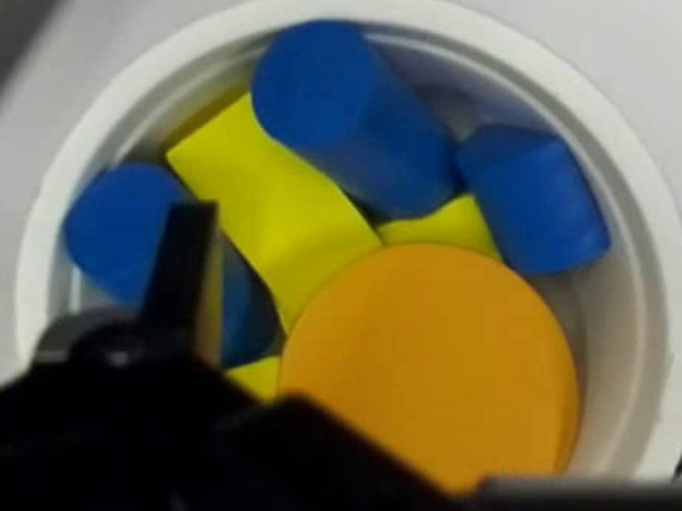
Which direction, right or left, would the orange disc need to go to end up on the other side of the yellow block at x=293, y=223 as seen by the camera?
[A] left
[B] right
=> A
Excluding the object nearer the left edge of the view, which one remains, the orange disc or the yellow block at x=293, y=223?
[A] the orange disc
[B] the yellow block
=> A
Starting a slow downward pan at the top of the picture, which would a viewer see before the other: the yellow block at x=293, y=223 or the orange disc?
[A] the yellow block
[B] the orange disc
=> A
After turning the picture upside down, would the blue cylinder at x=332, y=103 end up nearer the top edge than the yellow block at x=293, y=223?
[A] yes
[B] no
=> B
